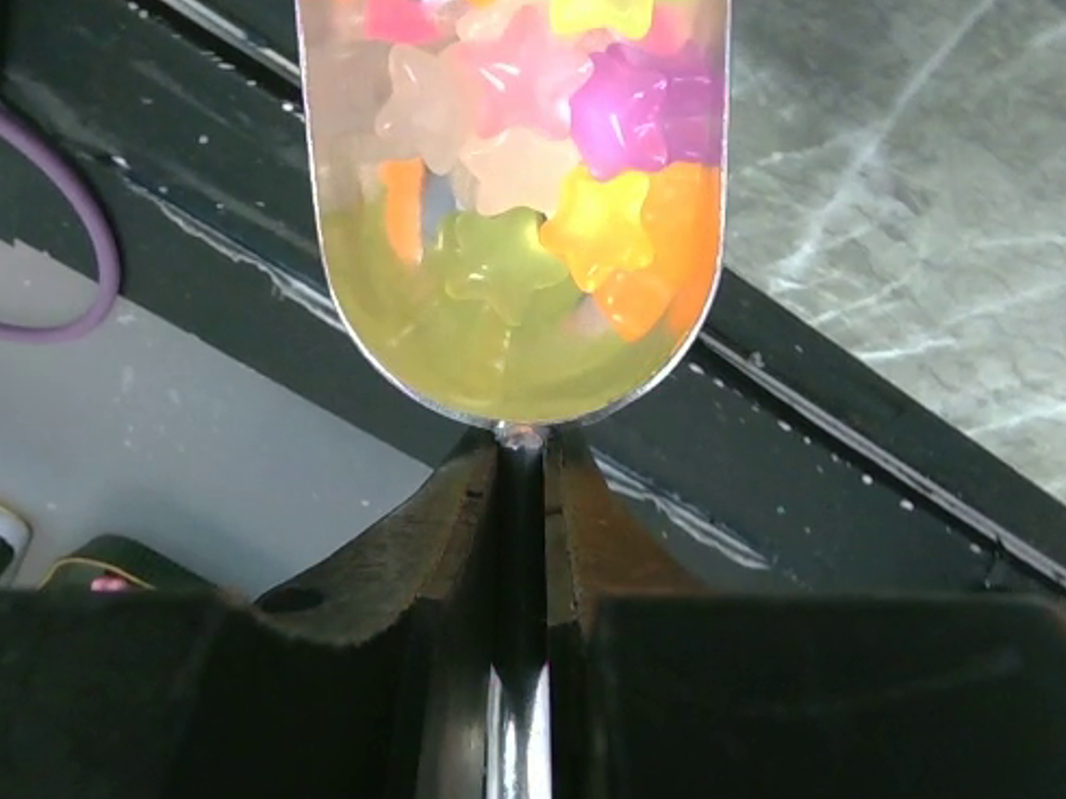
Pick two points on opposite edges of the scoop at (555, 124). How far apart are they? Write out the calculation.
Real size ≈ 5.8 cm
Opposite edges: (309, 124), (724, 124)
Apparent size = 724 − 309 = 415 px
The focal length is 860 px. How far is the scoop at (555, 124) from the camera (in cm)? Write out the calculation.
Distance = focal length × real size ÷ apparent size = 860 × 5.8 ÷ 415 = 12.0 cm
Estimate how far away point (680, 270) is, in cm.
12.3
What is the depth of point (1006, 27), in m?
0.216
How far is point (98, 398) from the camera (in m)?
0.377
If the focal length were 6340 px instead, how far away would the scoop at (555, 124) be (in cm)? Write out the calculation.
Distance = focal length × real size ÷ apparent size = 6340 × 5.8 ÷ 415 = 88.6 cm
